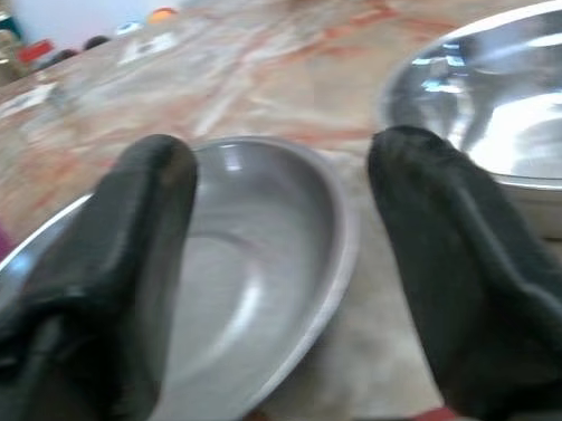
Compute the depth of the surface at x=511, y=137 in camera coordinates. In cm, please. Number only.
19.5
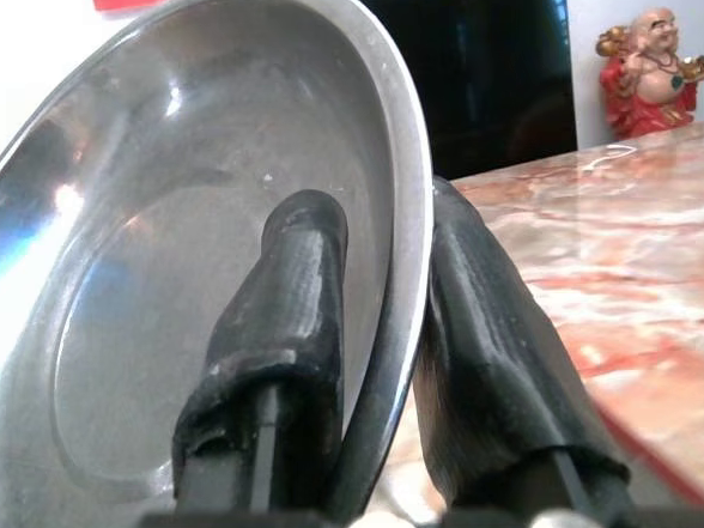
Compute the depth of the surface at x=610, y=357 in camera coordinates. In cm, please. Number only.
33.3
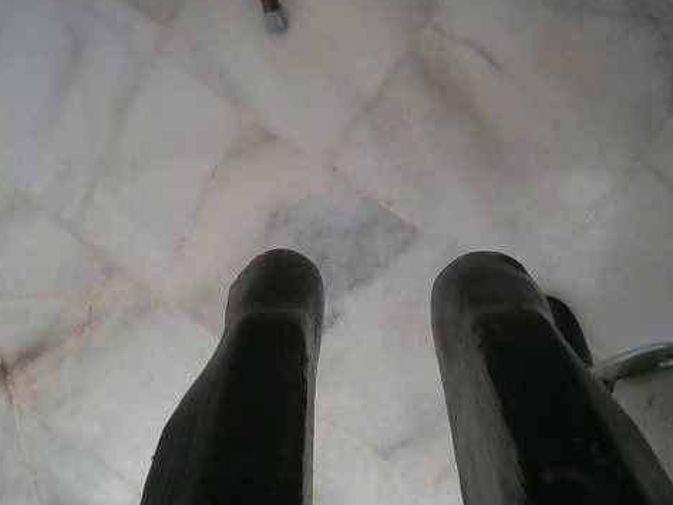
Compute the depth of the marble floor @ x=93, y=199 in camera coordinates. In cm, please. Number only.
72.1
